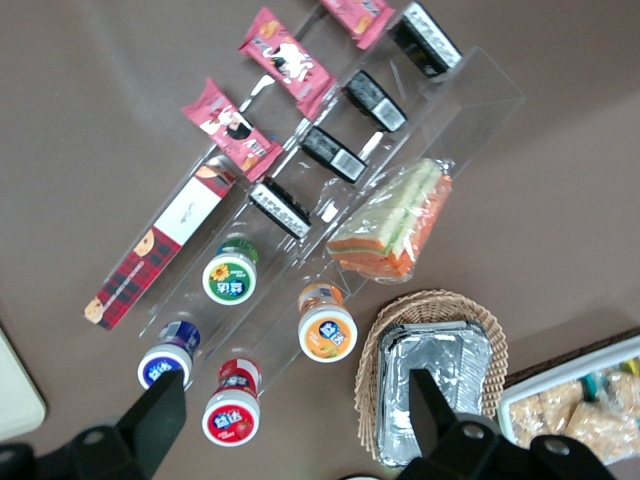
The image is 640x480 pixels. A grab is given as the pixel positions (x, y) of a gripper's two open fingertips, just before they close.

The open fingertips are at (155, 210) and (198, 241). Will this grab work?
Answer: Yes

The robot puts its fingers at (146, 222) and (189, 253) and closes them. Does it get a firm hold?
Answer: Yes

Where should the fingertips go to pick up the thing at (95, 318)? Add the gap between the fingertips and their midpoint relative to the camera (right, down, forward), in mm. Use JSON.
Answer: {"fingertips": [[141, 228], [183, 259]], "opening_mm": 62, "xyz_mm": [-200, 5, 474]}

